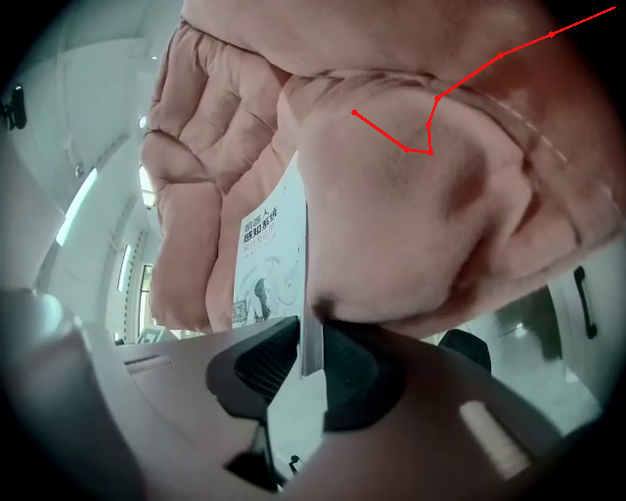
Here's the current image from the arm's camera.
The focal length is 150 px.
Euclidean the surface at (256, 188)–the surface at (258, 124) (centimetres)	14.8
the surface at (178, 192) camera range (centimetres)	31.0
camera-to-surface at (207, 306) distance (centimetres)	23.5
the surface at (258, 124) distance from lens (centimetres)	26.0
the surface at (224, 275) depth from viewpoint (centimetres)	24.6
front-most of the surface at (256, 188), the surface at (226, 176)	surface at (256, 188)
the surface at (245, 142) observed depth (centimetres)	28.8
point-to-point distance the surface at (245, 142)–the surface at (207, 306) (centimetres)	36.3
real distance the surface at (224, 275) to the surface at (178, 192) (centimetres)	29.1
